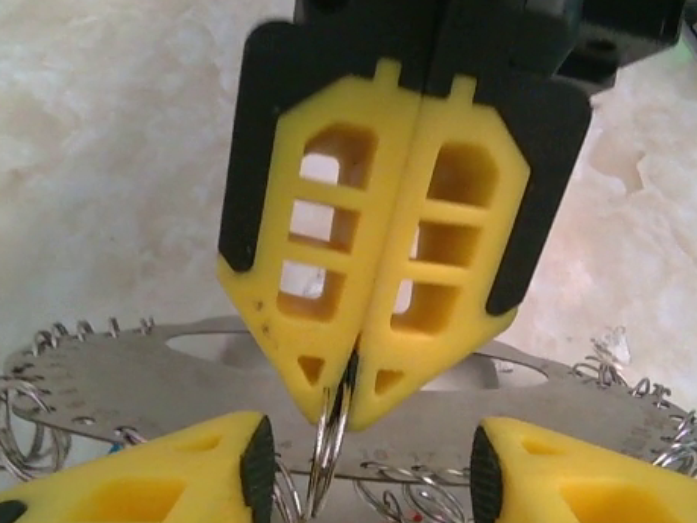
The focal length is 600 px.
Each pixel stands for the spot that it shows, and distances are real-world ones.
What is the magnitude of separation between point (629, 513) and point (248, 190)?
0.066 metres

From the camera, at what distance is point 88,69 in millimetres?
335

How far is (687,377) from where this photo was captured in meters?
0.211

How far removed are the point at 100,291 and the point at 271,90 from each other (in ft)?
0.584

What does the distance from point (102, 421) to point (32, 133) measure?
0.224 m

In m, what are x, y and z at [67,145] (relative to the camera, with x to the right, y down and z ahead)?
(-0.137, -0.057, 0.292)

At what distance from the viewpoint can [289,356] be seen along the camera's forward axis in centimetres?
10.2

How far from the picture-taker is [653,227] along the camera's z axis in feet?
0.843

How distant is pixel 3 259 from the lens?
0.246m

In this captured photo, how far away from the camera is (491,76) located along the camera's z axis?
85mm

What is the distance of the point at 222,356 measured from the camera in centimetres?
21.8

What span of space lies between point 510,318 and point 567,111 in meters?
0.036

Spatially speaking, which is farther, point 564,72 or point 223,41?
point 223,41

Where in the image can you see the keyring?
[122,382]

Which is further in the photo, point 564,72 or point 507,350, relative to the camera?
point 507,350

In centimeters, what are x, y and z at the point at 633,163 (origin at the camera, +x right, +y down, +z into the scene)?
(14.0, -4.8, 28.4)

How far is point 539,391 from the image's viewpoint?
188mm

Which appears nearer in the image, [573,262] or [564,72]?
[564,72]
